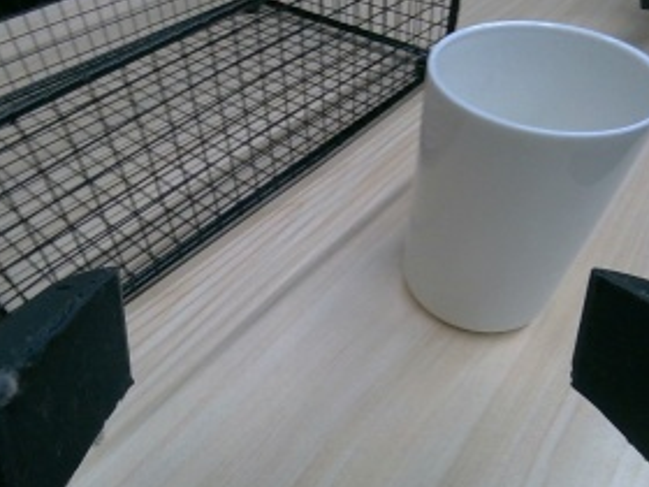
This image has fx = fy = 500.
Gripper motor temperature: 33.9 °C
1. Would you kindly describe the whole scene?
A white cup stands upright on a light wood-grain surface, with a black wire mesh basket or rack behind it to the left. Two dark gripper fingers are visible at the left and right edges of the photo.
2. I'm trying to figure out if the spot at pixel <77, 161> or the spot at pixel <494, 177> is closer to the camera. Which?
The spot at pixel <494, 177>.
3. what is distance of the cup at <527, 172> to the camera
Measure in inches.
~5.7 in.
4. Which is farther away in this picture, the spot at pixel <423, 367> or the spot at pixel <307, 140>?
The spot at pixel <307, 140>.
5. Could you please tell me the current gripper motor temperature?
The gripper motor temperature is 33.9 °C.
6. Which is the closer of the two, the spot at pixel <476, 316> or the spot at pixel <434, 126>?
The spot at pixel <434, 126>.
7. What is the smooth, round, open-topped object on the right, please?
A white cup.
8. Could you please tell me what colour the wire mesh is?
The wire mesh is black.
